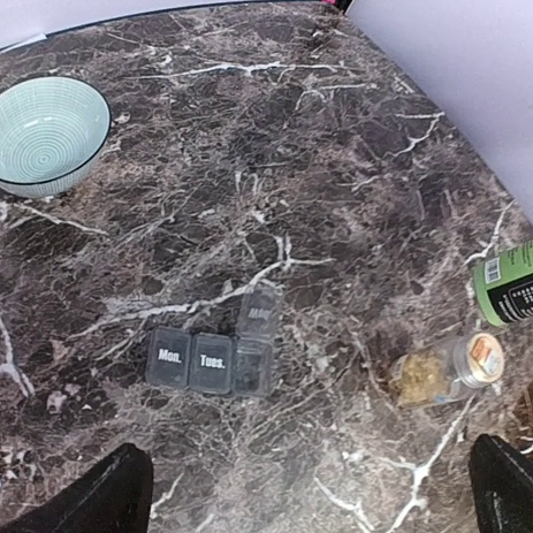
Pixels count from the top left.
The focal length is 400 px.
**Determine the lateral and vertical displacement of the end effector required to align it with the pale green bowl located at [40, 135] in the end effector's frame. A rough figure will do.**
220 millimetres left and 72 millimetres up

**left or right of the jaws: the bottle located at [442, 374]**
right

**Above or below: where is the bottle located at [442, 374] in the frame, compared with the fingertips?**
above

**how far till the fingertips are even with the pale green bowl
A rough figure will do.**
220 millimetres

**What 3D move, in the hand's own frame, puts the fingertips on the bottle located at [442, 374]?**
98 millimetres right, 98 millimetres down and 148 millimetres forward

